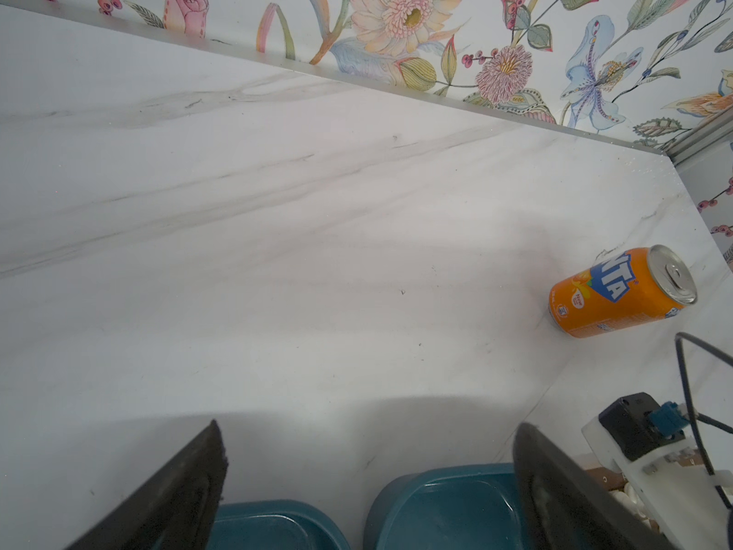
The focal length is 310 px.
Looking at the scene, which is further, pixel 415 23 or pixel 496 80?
pixel 496 80

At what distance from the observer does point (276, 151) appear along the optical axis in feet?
1.126

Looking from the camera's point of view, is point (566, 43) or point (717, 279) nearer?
point (566, 43)

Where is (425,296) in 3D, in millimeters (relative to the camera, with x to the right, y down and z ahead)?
(63, 21, 329)

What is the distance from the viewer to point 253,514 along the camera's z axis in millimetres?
174

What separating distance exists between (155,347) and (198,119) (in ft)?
0.740

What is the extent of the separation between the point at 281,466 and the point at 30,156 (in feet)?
1.069

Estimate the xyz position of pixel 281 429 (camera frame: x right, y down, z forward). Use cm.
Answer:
(-6.8, 11.4, 24.9)

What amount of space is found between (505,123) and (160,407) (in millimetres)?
557

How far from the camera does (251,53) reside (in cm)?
40.5

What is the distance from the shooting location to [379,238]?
339 millimetres

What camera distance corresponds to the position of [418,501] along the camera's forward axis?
0.256 metres

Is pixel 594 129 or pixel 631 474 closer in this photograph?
pixel 631 474

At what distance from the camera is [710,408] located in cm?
38.9

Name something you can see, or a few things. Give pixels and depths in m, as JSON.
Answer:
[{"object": "trays", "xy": [449, 499], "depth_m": 0.263}]

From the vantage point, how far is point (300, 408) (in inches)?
10.16

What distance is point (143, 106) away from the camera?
31.7 cm

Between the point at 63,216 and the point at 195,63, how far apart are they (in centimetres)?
21.6
